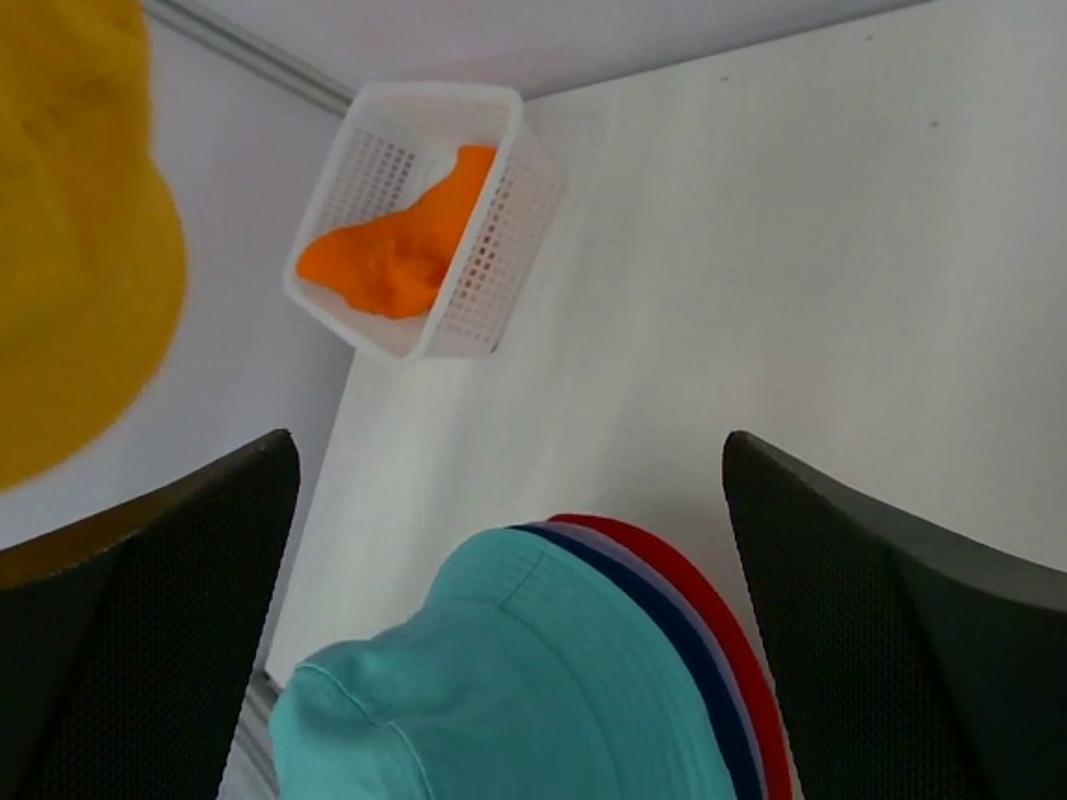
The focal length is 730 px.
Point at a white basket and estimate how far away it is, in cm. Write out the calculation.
Location: (483, 309)
Opposite edges: (372, 355), (482, 85)
Size in the image = sqrt((482 - 372)^2 + (355 - 85)^2) = 292 px
Actual size ≈ 26.7 cm
Distance from the camera = focal length * actual size / size in the image = 730 * 26.7 / 292 = 66.8 cm
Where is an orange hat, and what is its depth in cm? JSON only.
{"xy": [399, 253], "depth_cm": 77.7}
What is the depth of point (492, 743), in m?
0.295
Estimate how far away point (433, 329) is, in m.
0.611
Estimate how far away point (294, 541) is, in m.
0.899
